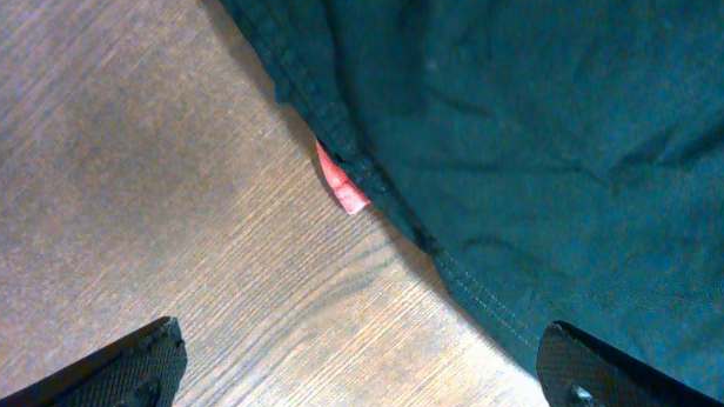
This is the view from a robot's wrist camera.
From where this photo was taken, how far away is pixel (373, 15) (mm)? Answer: 174 mm
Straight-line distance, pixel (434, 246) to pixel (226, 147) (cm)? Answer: 11.6 cm
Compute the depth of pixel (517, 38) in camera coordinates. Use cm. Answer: 19.5 cm
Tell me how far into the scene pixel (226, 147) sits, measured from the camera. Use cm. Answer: 19.1 cm
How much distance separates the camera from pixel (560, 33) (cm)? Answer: 19.8 cm
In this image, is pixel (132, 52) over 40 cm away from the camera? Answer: No
